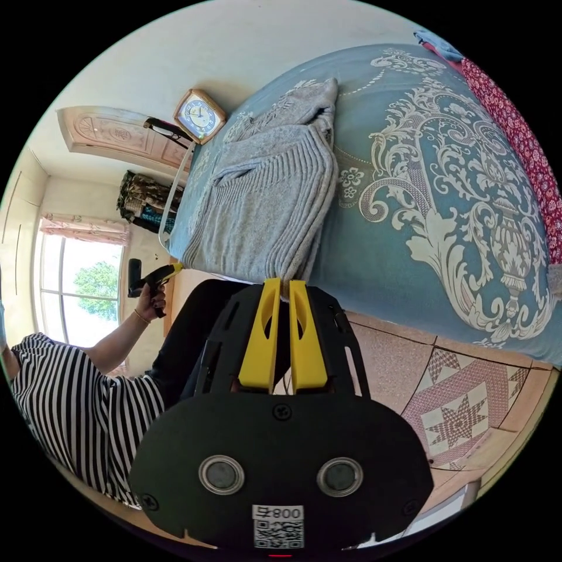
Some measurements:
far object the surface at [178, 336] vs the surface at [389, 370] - The surface at [389, 370].
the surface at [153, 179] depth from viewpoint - 1480 millimetres.
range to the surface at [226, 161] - 444 millimetres.
